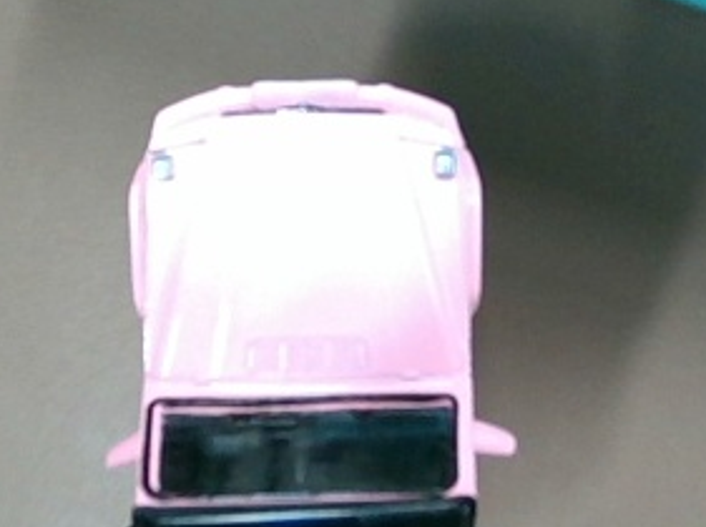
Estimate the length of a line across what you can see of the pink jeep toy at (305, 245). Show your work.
Actual span ≈ 6.9 cm
Edges: (302, 84), (312, 498)
Span in pixels = sqrt((312 - 302)^2 + (498 - 84)^2) = 414 px
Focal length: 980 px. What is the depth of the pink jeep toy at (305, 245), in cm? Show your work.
Depth = focal length * actual span / span in pixels = 980 * 6.9 / 414 = 16.3 cm
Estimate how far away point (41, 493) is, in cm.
27.8
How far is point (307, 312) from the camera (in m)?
0.152
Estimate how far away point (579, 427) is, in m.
0.263
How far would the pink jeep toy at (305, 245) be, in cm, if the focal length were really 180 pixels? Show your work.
Depth = focal length * actual span / span in pixels = 180 * 6.9 / 414 = 3.0 cm
